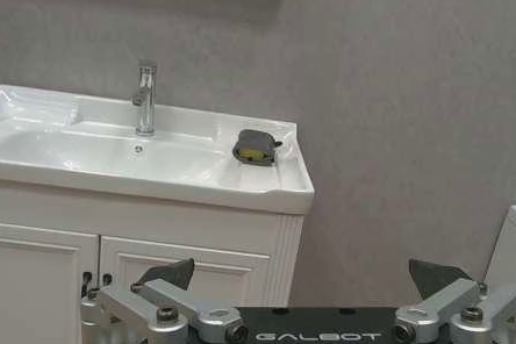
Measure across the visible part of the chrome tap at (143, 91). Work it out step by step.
Real span ≈ 19.9 cm
Endpoints: (142, 136), (145, 61)
Span in pixels = √((145 − 142)² + (136 − 61)²) = 75 px
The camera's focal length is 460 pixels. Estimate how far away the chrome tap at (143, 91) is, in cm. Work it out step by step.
Distance = focal length × real span / span in pixels = 460 × 19.9 / 75 = 122.1 cm
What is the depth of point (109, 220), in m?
0.86
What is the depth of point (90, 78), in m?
1.24
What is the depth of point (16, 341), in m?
0.94
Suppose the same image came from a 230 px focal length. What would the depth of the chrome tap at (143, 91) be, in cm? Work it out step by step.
Distance = focal length × real span / span in pixels = 230 × 19.9 / 75 = 61.0 cm
